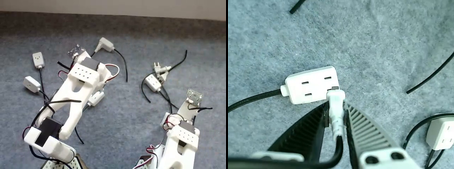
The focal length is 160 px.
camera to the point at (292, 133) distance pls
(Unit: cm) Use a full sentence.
The point at (292, 133) has a depth from the camera of 9.2 cm.
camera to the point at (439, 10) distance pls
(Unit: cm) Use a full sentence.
The point at (439, 10) has a depth from the camera of 16.5 cm.
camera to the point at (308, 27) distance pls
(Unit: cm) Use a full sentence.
The point at (308, 27) has a depth from the camera of 15.1 cm.
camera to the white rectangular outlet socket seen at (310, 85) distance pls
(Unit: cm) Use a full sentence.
The white rectangular outlet socket seen at (310, 85) has a depth from the camera of 15.0 cm.
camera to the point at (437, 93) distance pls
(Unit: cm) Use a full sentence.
The point at (437, 93) has a depth from the camera of 20.2 cm.
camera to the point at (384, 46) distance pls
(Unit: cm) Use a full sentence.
The point at (384, 46) has a depth from the camera of 16.9 cm.
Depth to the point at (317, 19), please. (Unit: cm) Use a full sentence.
The estimated depth of the point at (317, 19) from the camera is 15.0 cm.
